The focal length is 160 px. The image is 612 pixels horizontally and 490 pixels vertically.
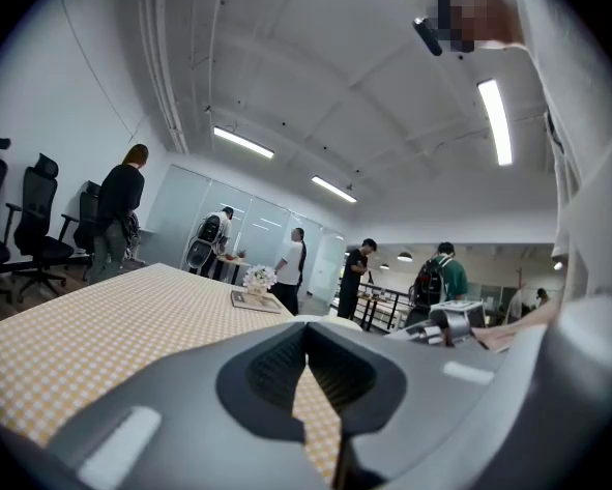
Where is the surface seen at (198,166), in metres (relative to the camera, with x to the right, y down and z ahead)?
(-2.493, -1.837, 2.952)

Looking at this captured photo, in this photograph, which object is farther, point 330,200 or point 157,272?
point 330,200

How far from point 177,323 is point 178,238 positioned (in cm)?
345.2

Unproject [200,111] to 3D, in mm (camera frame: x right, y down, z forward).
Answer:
(-2136, -2741, 2202)

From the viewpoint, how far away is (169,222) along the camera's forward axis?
268.8 cm

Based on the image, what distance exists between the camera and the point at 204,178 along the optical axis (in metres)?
3.043

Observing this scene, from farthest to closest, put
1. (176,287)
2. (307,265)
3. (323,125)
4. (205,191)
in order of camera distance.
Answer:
(307,265) → (205,191) → (323,125) → (176,287)

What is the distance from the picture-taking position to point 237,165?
11.163 ft

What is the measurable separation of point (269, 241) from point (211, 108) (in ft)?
10.643

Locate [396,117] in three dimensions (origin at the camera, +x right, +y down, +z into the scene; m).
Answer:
(1.562, -2.179, 2.024)

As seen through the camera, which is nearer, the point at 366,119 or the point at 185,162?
the point at 366,119

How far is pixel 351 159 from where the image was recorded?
3.337 meters

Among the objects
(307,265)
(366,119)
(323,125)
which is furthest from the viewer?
(307,265)

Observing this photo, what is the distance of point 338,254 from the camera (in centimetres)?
511.4

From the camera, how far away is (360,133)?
2.577m

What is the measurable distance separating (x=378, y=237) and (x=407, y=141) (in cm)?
248.8

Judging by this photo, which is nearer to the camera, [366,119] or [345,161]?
[366,119]

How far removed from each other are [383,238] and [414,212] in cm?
103.5

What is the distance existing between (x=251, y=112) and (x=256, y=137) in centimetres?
63.9

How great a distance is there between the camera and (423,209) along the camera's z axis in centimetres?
311.8

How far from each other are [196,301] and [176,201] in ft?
11.480

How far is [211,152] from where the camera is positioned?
307.3cm

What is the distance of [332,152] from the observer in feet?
10.861
